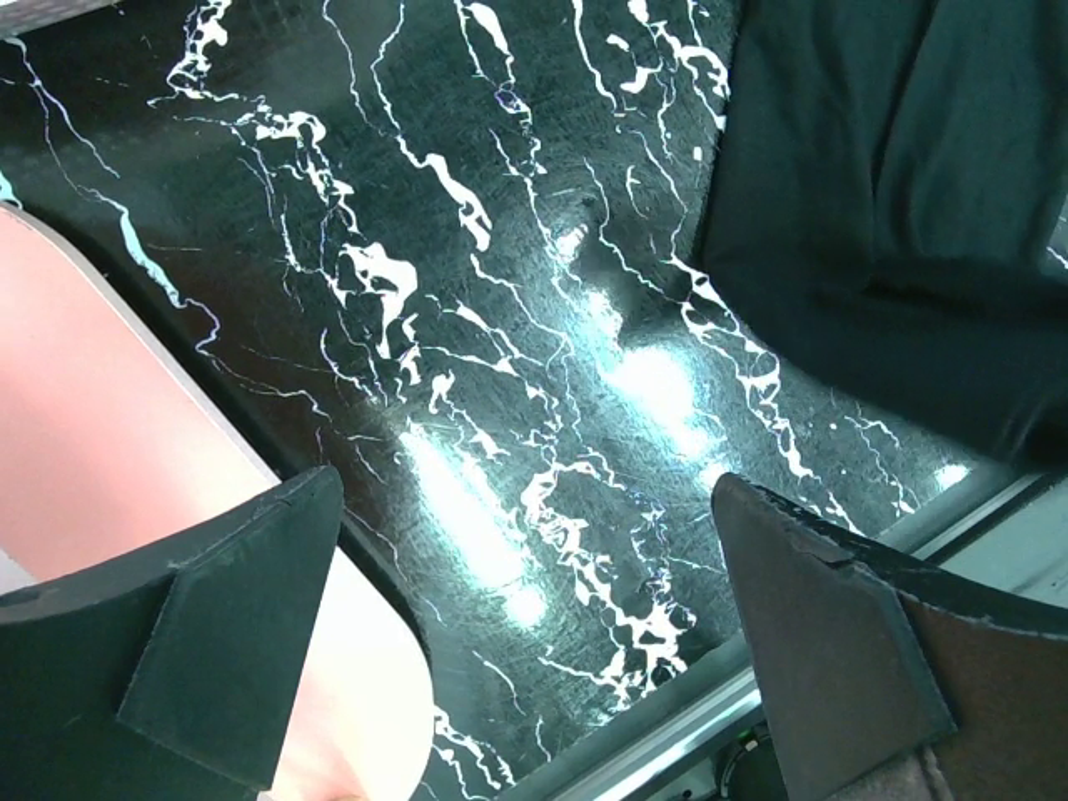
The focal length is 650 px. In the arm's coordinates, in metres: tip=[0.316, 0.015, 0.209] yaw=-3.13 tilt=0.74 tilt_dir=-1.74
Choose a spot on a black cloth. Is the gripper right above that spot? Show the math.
Black cloth: at (891, 176)
Spot straight below the gripper: (470, 390)
Gap right in the image ≈ 0.227 m
Gap up in the image ≈ 0.117 m
Image right, in the arm's axes = (cos(yaw), sin(yaw)) = (cos(-3.13), sin(-3.13)) = (-1.000, -0.012)
Image up, in the arm's axes = (-sin(yaw), cos(yaw)) = (0.012, -1.000)
Move = gap right × image right + gap up × image up = 0.227 × (-1.000, -0.012) + 0.117 × (0.012, -1.000) = (-0.226, -0.120) m
Target = tip + move = (0.316, 0.015) + (-0.226, -0.120) = (0.090, -0.105) m
Distance to move = √((-0.226)² + (-0.120)²) = 0.256 m
Lined up (within 0.02 m)? 0.256 ≥ 0.02, so no
